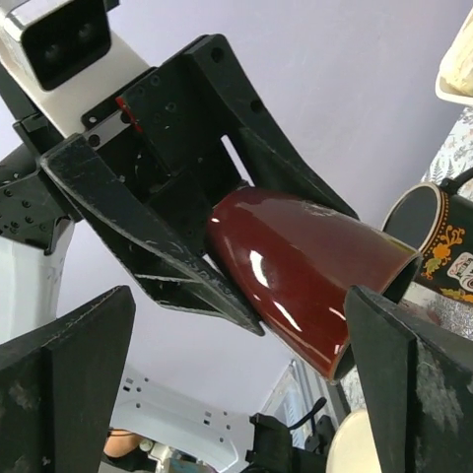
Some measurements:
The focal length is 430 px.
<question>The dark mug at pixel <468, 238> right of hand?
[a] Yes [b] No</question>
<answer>[a] Yes</answer>
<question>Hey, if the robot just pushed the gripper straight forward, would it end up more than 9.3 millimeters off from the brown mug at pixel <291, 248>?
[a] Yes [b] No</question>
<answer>[a] Yes</answer>
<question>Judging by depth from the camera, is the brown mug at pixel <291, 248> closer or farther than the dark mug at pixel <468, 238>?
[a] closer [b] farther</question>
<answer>[a] closer</answer>
